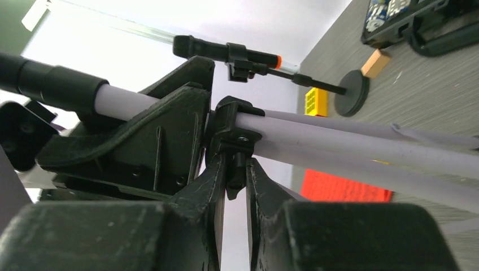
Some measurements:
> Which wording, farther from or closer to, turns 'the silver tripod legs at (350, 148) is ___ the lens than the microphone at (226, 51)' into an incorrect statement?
farther from
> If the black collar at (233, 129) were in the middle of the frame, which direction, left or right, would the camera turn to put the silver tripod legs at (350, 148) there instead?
right
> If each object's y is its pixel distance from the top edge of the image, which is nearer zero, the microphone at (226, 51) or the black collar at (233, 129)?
the microphone
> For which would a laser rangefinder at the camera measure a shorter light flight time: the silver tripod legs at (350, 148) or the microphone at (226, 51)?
the silver tripod legs
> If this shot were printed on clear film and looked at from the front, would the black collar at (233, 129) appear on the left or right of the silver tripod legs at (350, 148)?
left
